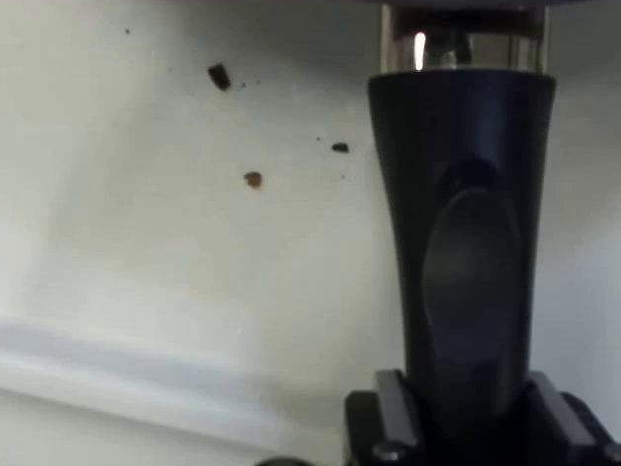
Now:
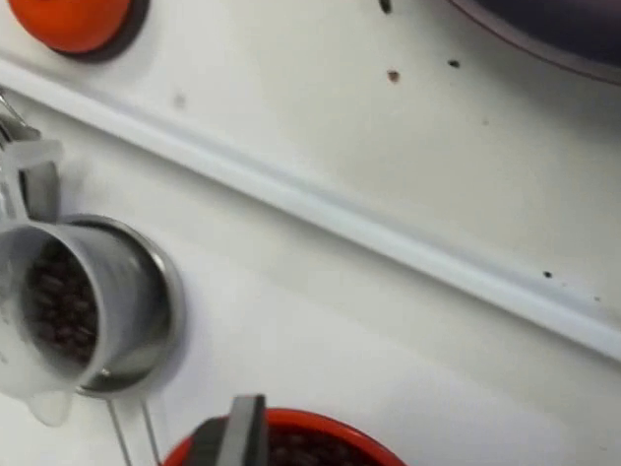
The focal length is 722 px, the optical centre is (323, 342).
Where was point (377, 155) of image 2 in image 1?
[244, 294]
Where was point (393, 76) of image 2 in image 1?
[252, 178]
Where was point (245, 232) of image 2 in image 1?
[70, 442]
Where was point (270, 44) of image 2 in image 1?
[46, 163]
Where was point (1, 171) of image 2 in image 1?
out of view
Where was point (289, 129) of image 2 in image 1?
[104, 281]
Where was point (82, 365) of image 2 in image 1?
out of view
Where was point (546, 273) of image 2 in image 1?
hidden
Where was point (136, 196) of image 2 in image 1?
out of view
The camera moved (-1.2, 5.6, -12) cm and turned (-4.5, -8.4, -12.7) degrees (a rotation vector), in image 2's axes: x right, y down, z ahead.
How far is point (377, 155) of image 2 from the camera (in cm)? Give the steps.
In image 1: (244, 294)
Lens distortion: small
Corrected for the turn = (244, 294) rotated by (4.5, 8.4, 12.7) degrees = (368, 233)
Shift in y = 233 - 155 = 78 px
Pixels from centre = 233 - 342 = -109 px
Depth = (focal length * move down - pixels from centre * move ahead) / shift = (722 * 5.6 - (-109) * (-12)) / 78 = (4043.2 - 1308) / 78 = 2735.2 / 78 = 35.1 cm
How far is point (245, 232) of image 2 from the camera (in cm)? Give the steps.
In image 1: (70, 442)
Lens distortion: small
Corrected for the turn = (70, 442) rotated by (4.5, 8.4, 12.7) degrees = (175, 338)
Shift in y = 338 - 232 = 106 px
Pixels from centre = 338 - 342 = -4 px
Depth = (focal length * move down - pixels from centre * move ahead) / shift = (722 * 5.6 - (-4) * (-12)) / 106 = (4043.2 - 48) / 106 = 3995.2 / 106 = 37.7 cm
